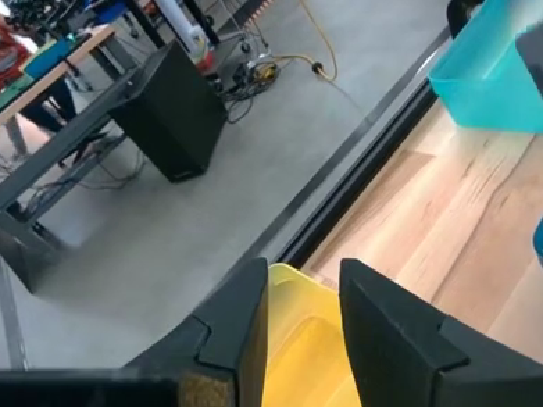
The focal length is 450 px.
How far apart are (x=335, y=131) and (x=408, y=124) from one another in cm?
167.4

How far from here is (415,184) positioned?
0.455 m

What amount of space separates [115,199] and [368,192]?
267.6 centimetres

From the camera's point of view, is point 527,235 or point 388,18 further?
point 388,18

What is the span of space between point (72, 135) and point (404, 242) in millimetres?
2405

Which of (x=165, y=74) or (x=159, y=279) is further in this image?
(x=165, y=74)

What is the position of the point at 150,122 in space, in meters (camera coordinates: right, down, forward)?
(-0.625, -0.416, 2.305)

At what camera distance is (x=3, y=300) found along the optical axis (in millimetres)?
2732

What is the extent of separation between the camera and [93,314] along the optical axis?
215.0 centimetres

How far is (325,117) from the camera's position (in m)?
2.294

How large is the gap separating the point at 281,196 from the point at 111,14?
2125 mm

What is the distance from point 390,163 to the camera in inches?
19.44

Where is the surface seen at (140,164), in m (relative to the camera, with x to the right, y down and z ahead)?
(-0.903, -0.269, 3.089)

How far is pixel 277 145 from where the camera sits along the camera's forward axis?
2356mm

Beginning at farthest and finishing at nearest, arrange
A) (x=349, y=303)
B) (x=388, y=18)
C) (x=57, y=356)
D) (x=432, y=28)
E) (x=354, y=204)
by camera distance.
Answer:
1. (x=388, y=18)
2. (x=432, y=28)
3. (x=57, y=356)
4. (x=354, y=204)
5. (x=349, y=303)

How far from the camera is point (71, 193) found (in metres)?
3.376

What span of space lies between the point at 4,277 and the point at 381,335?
3429 mm

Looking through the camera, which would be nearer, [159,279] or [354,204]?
[354,204]

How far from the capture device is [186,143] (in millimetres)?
2432

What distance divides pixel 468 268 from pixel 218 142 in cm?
243.3

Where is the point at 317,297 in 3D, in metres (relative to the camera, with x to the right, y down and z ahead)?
(0.037, 0.077, 0.370)

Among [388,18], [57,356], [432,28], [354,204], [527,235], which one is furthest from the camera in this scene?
[388,18]

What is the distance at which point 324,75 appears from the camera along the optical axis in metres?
2.589
